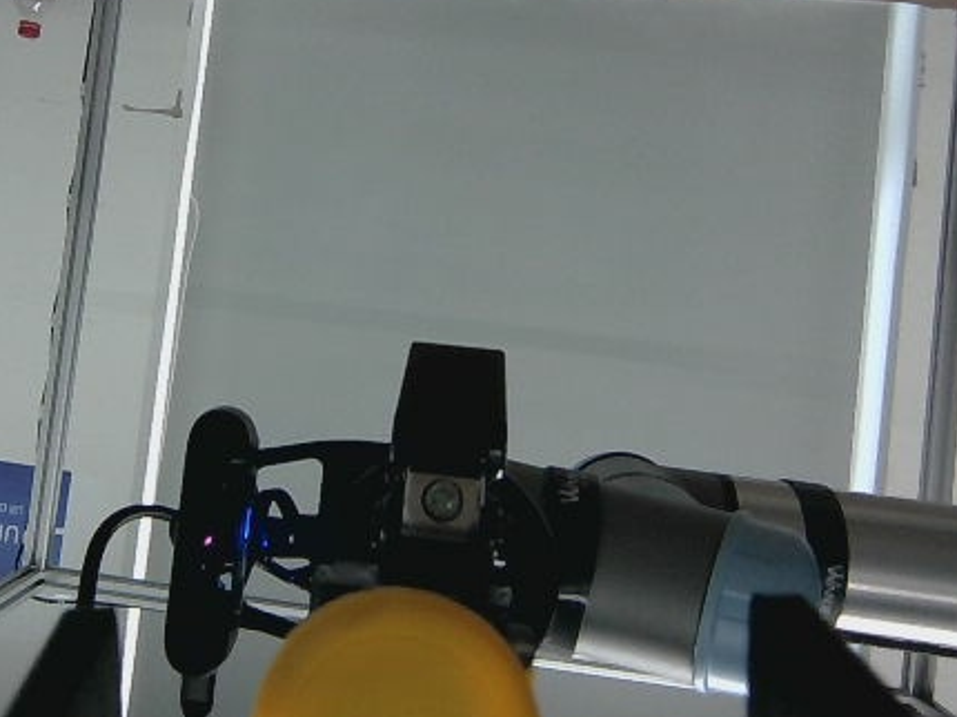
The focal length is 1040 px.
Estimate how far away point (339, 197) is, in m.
2.609
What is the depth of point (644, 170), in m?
2.518
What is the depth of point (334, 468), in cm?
35.3
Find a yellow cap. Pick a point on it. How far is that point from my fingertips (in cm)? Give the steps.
Where the fingertips would meet: at (427, 624), depth ~ 16.0 cm
Yellow cap: at (395, 686), depth ~ 17.3 cm
Forward = object depth - fingertip depth = 17.3 - 16.0 = 1.3 cm
Right of the fingertips ~ -0.5 cm
Down from the fingertips ~ 1.5 cm
Straight-line distance = sqrt(forward**2 + right**2 + down**2) = sqrt(1.3**2 + (-0.5)**2 + 1.5**2) = 2.0 cm
